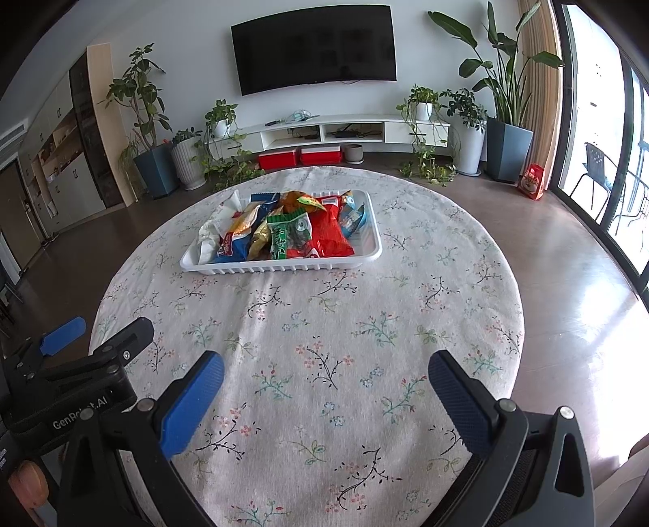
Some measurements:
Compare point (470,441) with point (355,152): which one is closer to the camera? Point (470,441)
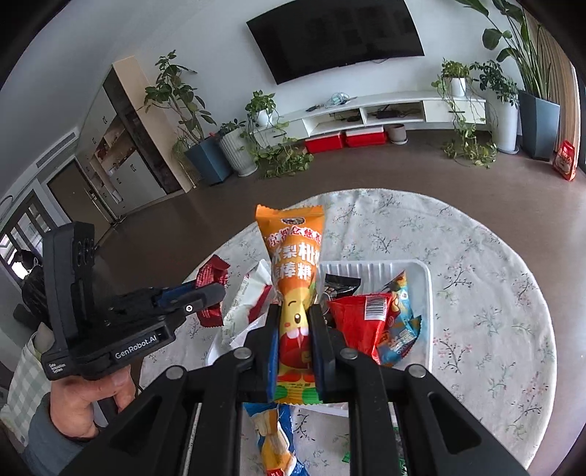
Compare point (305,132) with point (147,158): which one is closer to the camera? Point (305,132)
